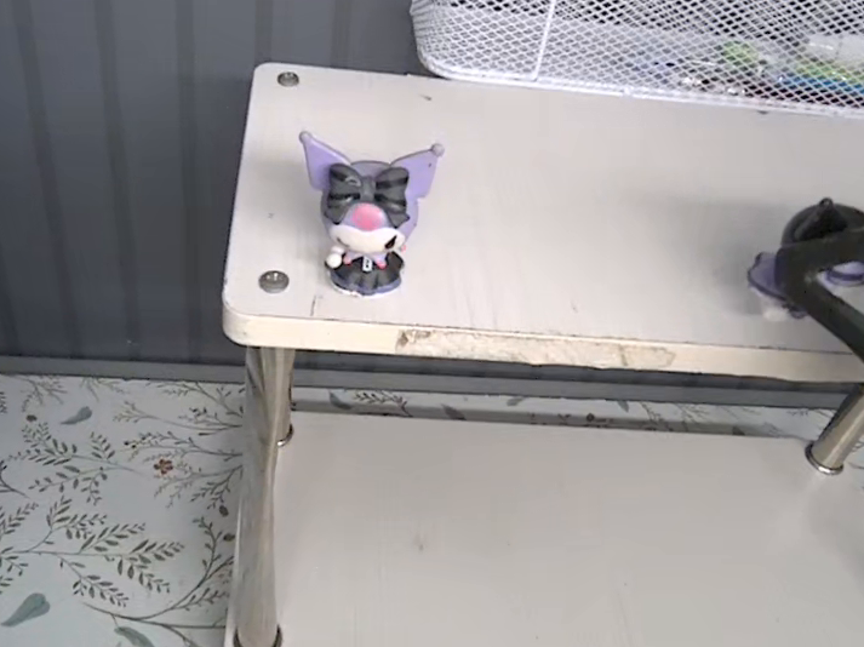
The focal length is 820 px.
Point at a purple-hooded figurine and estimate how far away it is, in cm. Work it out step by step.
Location: (370, 190)
Opposite edges: (358, 293), (370, 160)
Apparent size = √((370 - 358)² + (293 - 160)²) = 134 px
Physical size ≈ 5.3 cm
Distance from the camera = focal length × physical size / apparent size = 820 × 5.3 / 134 = 32.4 cm
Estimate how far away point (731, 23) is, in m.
0.470
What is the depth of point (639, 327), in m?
0.340
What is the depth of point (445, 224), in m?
0.377
